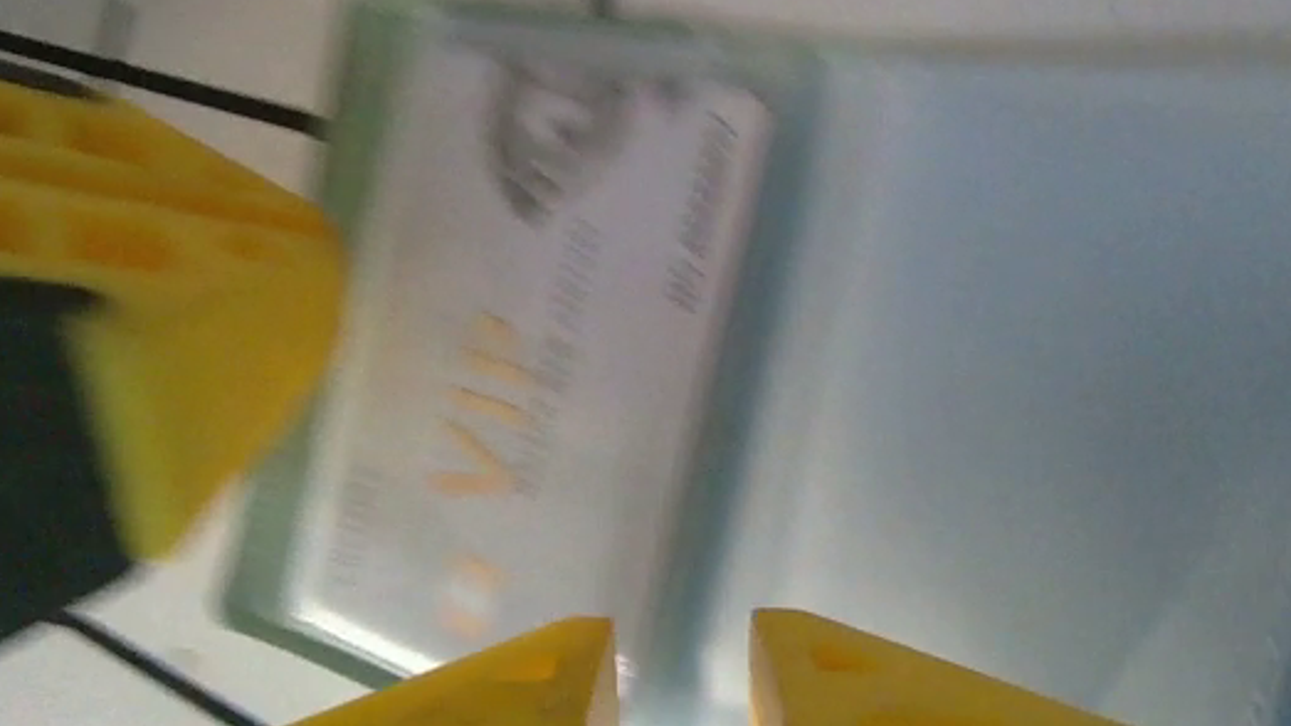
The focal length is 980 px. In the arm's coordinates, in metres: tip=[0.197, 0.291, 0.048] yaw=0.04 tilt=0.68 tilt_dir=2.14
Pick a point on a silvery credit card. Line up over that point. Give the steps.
Silvery credit card: at (556, 216)
Going straight down, the gripper lands at: (775, 605)
Gap right in the picture ~ -0.029 m
Gap up in the picture ~ 0.052 m
Picture right, in the arm's axes = (cos(yaw), sin(yaw)) = (cos(0.04), sin(0.04)) = (0.999, 0.040)
Picture up, in the arm's axes = (-sin(yaw), cos(yaw)) = (-0.040, 0.999)
Move = gap right * picture right + gap up * picture up = -0.029 * (0.999, 0.040) + 0.052 * (-0.040, 0.999) = (-0.031, 0.051) m
New position = tip + move = (0.197, 0.291) + (-0.031, 0.051) = (0.166, 0.342) m
Distance to move = sqrt((-0.031)**2 + 0.051**2) = 0.060 m
Lined up before the move (within 0.02 m)? 0.060 >= 0.02, so no
